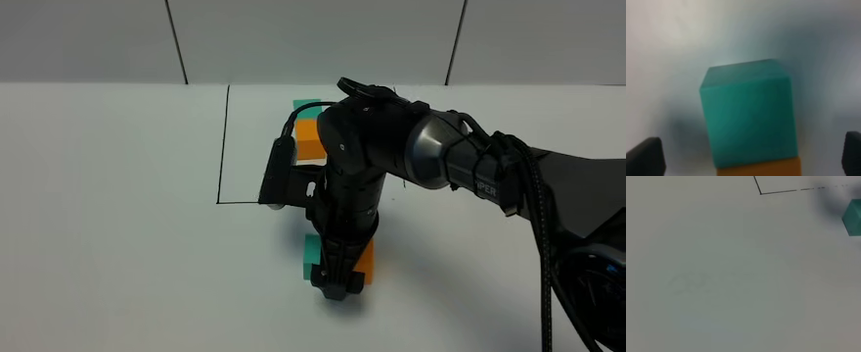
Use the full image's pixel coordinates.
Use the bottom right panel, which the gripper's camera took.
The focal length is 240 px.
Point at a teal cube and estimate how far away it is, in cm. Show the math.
Position in the image: (855, 217)
Opposite edges: (854, 199), (854, 236)
Span in the image = 236 - 199 = 37 px
Actual span ≈ 6.1 cm
Distance from the camera = focal length × actual span / span in the image = 240 × 6.1 / 37 = 39.6 cm
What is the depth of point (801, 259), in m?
0.388
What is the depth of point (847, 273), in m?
0.374
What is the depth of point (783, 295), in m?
0.351
